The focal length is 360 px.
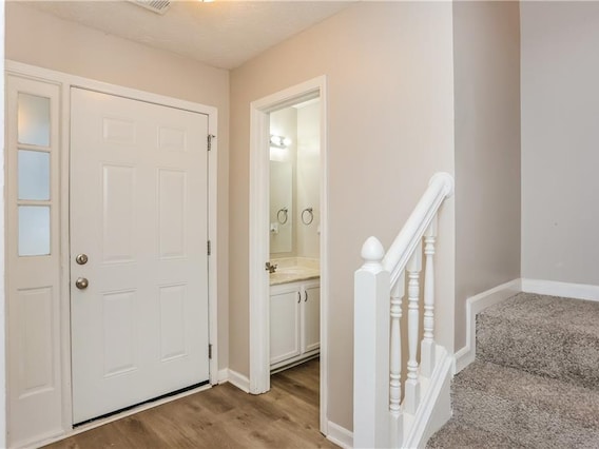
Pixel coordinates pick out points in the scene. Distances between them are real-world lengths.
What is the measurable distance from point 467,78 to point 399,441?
5.18 ft

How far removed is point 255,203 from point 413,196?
129 cm

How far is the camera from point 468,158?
1.69 meters

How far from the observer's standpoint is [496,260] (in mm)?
1929

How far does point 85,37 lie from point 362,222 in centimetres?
205

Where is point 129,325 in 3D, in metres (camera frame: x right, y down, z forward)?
(-1.15, 0.68, 2.47)

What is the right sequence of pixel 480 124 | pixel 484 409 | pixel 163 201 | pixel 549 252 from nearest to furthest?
pixel 484 409
pixel 480 124
pixel 549 252
pixel 163 201

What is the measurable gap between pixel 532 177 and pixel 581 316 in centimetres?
90

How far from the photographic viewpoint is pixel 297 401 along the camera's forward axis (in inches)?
103

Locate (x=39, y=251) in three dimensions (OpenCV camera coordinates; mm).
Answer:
(-1511, 156, 2145)

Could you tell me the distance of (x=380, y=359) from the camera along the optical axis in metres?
1.20

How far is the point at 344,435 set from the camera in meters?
2.09

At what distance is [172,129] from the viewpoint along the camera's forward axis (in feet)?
8.68

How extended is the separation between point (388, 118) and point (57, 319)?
223 cm

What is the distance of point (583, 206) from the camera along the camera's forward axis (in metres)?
2.04

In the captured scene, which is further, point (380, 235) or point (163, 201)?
point (163, 201)

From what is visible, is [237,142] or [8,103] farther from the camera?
[237,142]

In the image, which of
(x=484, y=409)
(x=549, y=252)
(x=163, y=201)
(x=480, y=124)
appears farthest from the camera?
(x=163, y=201)

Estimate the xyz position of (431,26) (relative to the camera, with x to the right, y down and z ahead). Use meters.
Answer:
(0.62, -0.92, 1.69)

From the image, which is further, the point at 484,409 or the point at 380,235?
the point at 380,235

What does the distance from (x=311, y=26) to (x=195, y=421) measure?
8.55ft

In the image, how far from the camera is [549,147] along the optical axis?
2132 millimetres

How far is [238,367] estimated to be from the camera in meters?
2.87
